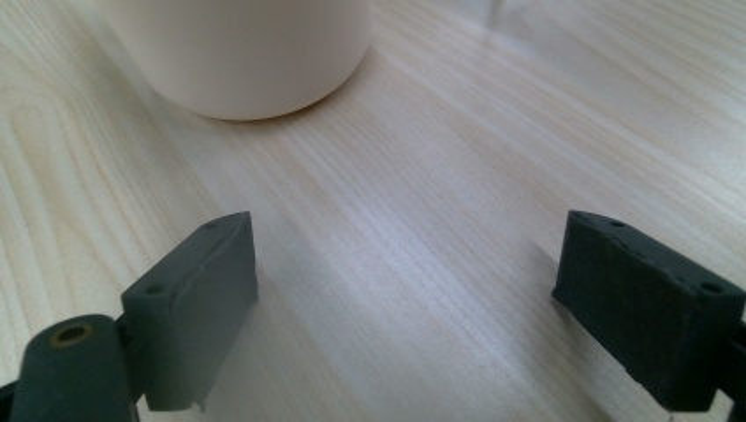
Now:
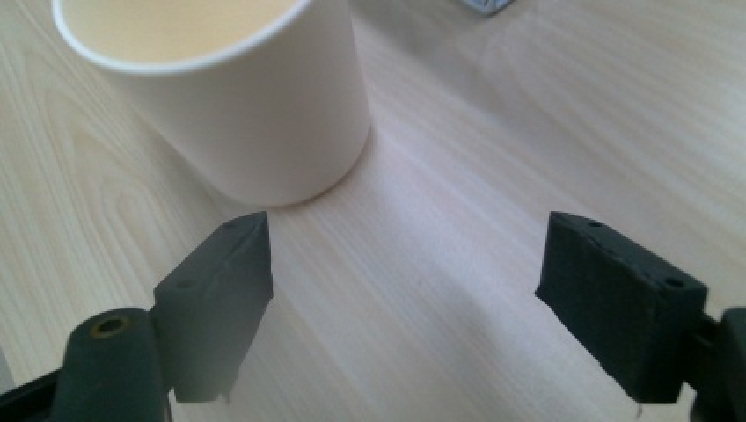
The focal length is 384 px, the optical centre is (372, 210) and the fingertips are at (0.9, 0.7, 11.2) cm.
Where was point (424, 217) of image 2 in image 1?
[441, 146]
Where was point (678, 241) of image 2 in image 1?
out of view
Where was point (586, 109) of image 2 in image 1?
[633, 42]
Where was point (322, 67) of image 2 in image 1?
out of view
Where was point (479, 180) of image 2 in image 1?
[510, 108]
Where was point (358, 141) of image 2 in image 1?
[354, 58]
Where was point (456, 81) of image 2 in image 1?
[474, 8]
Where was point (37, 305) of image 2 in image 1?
out of view
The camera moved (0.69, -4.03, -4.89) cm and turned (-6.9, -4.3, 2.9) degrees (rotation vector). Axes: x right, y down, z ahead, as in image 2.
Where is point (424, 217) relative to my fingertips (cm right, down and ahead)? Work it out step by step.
Same point in image 1: (441, 146)
Lens distortion: small
With the camera's turn undone = (441, 146) rotated by (6.9, 4.3, -2.9) degrees = (469, 91)
Parallax in y = 91 − 217 = -126 px
Pixels from centre = 91 − 210 = -119 px
Depth = (focal length × move down − pixels from centre × move ahead) / parallax = (384 × (-4.03) − (-119) × (-4.89)) / (-126) = (-1547.52 − 581.91) / (-126) = -2129.43 / (-126) = 16.9 cm
Right of the camera = (x − centre x) × depth / focal length = (424 − 372) × 16.9 / 384 = 2.3 cm
Down from the camera = (y − centre y) × depth / focal length = (217 − 210) × 16.9 / 384 = 0.3 cm
From the fingertips = (right, down, depth) − fingertips = (2.3, 0.3, 16.9) − (0.9, 0.7, 11.2) = (1.4, -0.4, 5.7) cm
Between the fingers? no
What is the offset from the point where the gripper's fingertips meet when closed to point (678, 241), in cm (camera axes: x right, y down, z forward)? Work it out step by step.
Same point in image 1: out of view, so can't triangulate
Depth ≈ 15.5 cm
Right of the camera ≈ 12.5 cm
Down from the camera ≈ 1.3 cm
From the fingertips = (right, down, depth) − fingertips = (12.5, 1.3, 15.5) − (0.9, 0.7, 11.2) = (11.6, 0.6, 4.3) cm
Between the fingers? no
